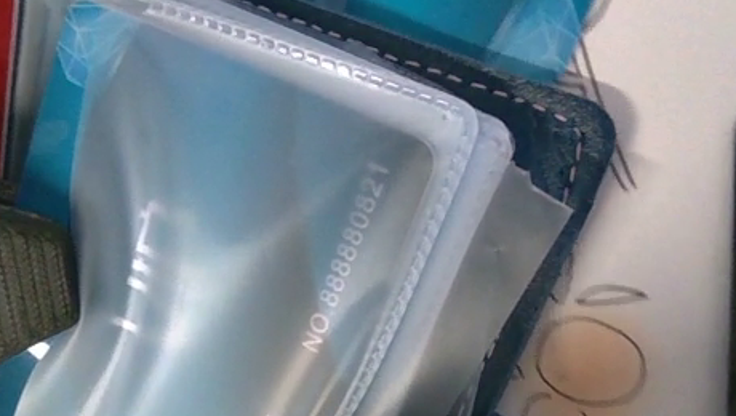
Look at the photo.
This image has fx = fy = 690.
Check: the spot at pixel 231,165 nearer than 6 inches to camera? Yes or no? Yes.
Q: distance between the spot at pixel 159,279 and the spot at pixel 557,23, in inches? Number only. 2.4
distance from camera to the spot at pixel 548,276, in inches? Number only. 3.3
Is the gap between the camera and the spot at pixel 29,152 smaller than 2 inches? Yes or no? No.
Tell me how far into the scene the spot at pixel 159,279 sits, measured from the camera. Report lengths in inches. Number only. 3.7
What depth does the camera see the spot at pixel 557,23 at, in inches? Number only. 3.2
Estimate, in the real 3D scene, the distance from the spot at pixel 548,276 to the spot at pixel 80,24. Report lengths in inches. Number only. 2.7
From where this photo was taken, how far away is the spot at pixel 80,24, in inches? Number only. 3.7
